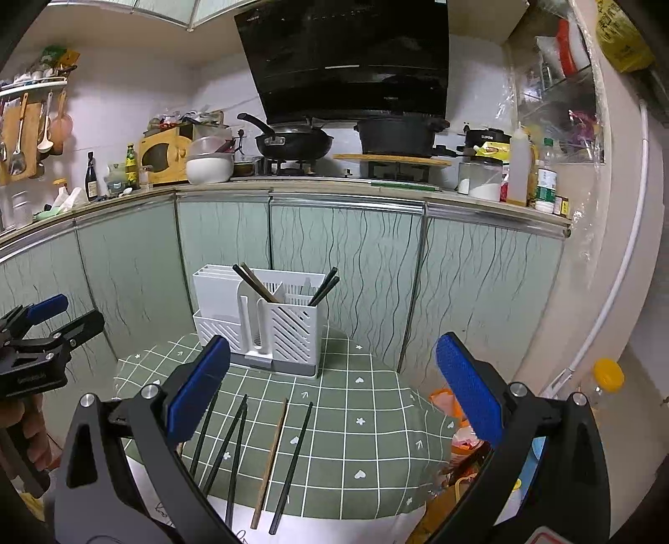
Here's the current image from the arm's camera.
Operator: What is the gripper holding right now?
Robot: Nothing, it's empty.
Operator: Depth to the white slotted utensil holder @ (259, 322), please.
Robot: 16 inches
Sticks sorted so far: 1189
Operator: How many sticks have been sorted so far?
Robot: So far, 1189 sticks have been sorted.
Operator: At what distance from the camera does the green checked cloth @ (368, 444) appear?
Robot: 13 inches
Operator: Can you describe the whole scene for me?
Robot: This is a kitchen seen through a wide-angle lens, with pans on a stove and bottles, bowls and utensils along a curved-looking counter. In front of the cabinets, a white slotted holder with some sticks in it stands on a checked cloth, and more sticks lie loose nearby. A black gripper is open in the foreground, with another one partly visible at the left edge.
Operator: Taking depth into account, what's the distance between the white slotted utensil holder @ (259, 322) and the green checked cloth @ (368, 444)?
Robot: 11 inches
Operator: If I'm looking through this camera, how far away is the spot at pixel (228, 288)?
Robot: 17 inches
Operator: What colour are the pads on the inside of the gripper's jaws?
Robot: The pads are blue.
